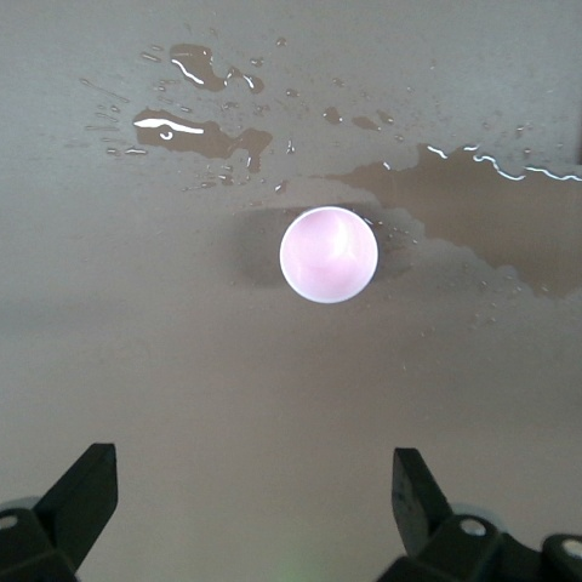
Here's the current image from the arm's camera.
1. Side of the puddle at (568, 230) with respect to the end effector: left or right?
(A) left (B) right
(B)
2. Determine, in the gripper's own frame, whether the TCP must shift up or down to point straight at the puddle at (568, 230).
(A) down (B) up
(B)
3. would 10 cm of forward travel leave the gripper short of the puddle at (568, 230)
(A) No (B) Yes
(B)
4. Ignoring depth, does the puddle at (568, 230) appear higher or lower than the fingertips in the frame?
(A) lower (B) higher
(B)
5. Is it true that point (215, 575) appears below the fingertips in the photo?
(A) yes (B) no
(A)
